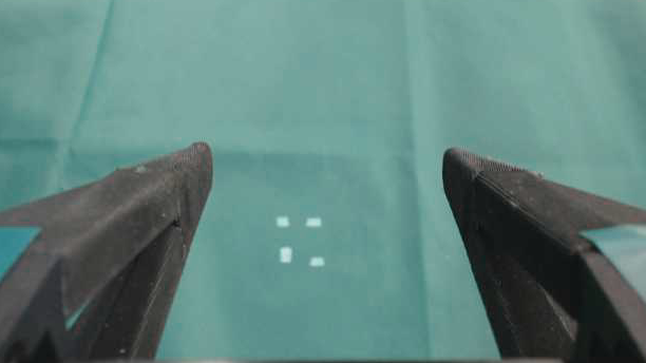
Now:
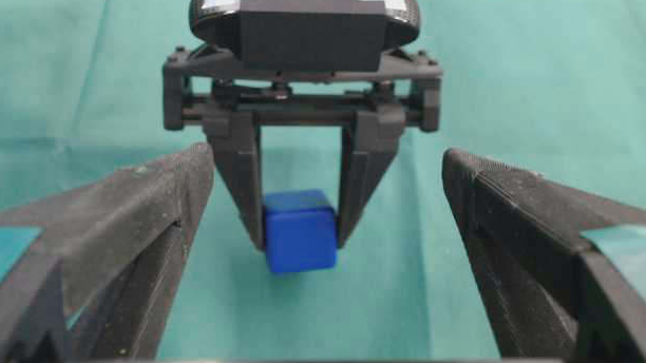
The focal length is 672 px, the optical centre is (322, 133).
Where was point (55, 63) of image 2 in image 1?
[59, 64]
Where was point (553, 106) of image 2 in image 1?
[554, 114]
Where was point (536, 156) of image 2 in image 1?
[537, 164]
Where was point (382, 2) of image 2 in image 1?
moved
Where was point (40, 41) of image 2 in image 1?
[44, 42]
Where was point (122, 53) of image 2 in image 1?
[126, 55]
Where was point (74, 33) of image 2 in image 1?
[78, 34]
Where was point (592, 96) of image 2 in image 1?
[593, 105]
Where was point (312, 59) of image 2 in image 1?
moved
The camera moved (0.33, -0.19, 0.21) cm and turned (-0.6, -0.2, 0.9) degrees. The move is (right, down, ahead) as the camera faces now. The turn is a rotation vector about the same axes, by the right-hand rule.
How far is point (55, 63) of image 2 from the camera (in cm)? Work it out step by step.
In image 1: (59, 64)
Lens distortion: small
Corrected for the turn = (59, 64) rotated by (0.6, 0.2, -0.9) degrees = (60, 61)
Disparity in x = 60 - 55 = 5 px, too small to triangulate
Depth ≈ 50.8 cm
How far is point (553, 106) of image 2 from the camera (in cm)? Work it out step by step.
In image 1: (554, 114)
Lens distortion: small
Corrected for the turn = (554, 114) rotated by (0.6, 0.2, -0.9) degrees = (556, 103)
Disparity in x = 556 - 553 = 3 px, too small to triangulate
Depth ≈ 50.7 cm
